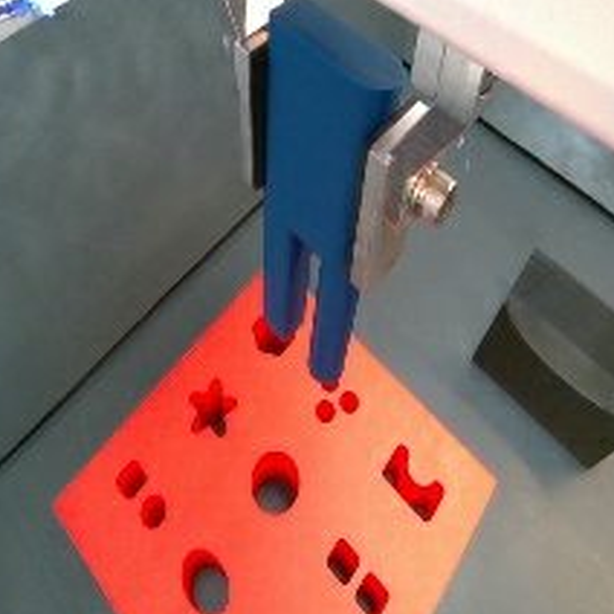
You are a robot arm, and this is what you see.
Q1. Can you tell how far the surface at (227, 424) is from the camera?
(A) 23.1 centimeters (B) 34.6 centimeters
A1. (B) 34.6 centimeters

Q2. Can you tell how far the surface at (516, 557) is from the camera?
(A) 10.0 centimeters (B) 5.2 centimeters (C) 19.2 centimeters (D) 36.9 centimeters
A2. (D) 36.9 centimeters

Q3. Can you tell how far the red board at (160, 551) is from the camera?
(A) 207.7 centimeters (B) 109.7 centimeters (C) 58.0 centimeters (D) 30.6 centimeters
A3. (D) 30.6 centimeters

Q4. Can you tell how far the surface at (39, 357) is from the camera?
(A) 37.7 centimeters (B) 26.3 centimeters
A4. (A) 37.7 centimeters

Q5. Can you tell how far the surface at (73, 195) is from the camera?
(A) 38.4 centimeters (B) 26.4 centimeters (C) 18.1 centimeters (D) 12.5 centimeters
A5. (A) 38.4 centimeters

